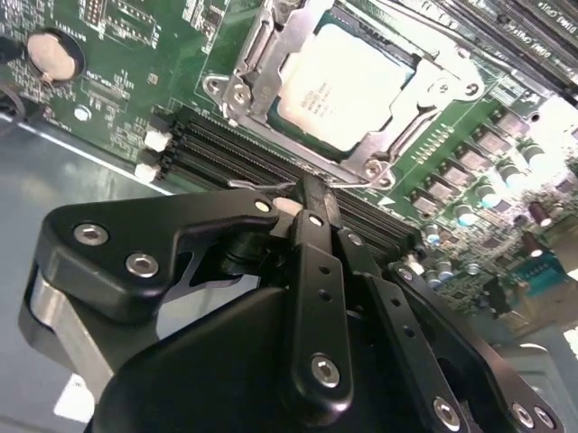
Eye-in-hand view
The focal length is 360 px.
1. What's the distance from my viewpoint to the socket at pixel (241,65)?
0.147 metres
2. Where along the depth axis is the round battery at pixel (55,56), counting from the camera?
0.153 metres
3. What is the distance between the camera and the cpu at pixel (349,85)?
0.146 metres
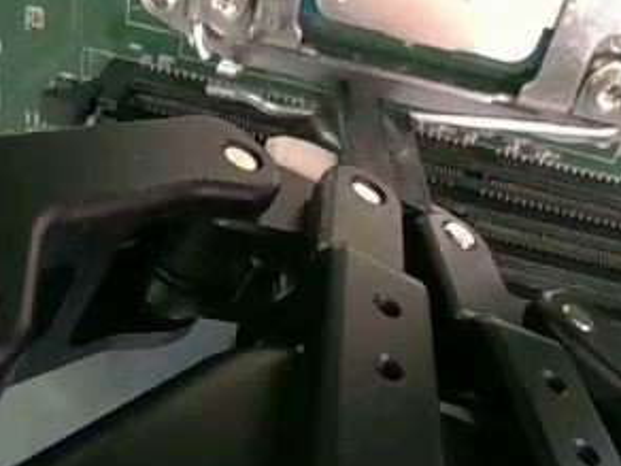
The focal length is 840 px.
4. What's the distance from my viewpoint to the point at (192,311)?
0.111 metres
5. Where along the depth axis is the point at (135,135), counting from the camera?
0.103 metres
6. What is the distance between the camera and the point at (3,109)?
0.178 metres
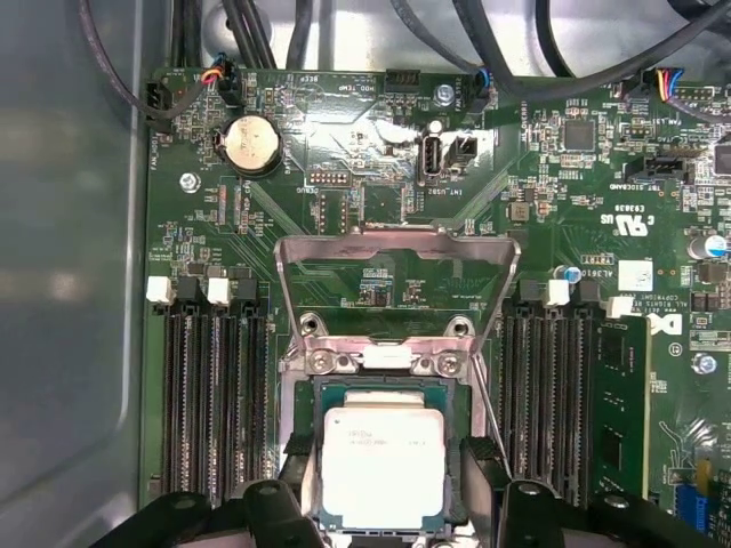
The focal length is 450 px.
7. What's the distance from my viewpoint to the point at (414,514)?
0.161 metres
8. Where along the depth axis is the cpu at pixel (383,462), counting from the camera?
0.157 metres
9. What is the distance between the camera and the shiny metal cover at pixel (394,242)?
0.172 metres
